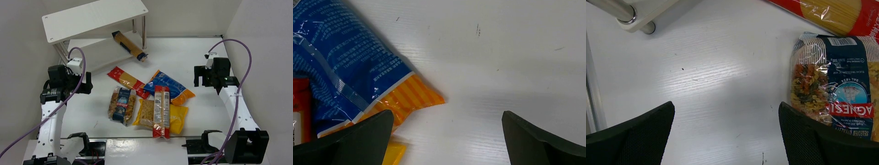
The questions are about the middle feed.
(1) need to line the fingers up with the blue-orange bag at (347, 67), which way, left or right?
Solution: Left
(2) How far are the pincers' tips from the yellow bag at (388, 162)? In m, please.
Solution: Roughly 0.188 m
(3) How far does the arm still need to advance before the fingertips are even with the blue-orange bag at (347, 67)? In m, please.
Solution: Roughly 0.083 m
